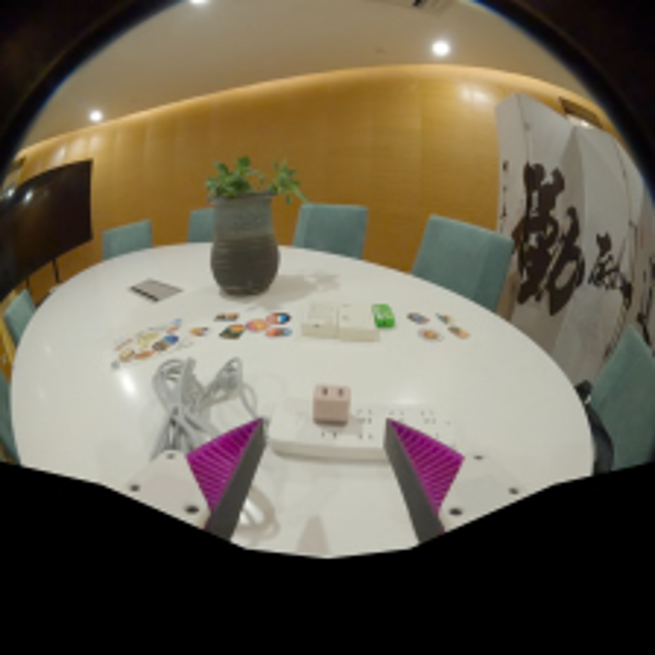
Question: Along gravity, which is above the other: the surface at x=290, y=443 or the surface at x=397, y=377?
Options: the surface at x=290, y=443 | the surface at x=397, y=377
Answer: the surface at x=290, y=443

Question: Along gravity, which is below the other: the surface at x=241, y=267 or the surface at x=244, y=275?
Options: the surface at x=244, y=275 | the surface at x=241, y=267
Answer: the surface at x=244, y=275

